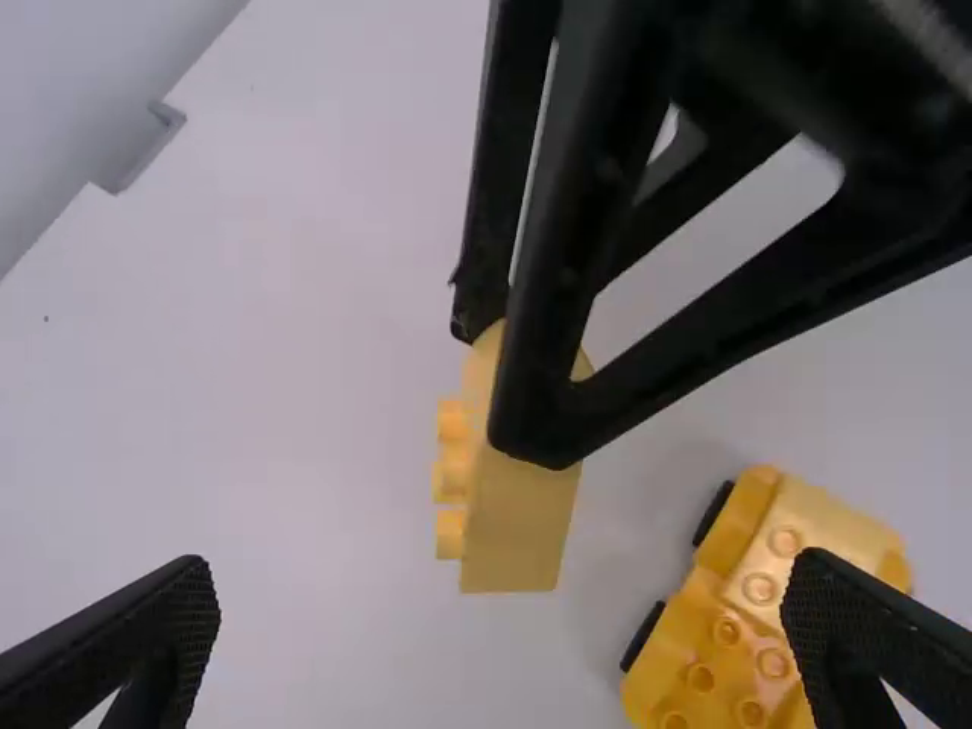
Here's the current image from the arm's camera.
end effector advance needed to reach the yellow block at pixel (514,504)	1.2 centimeters
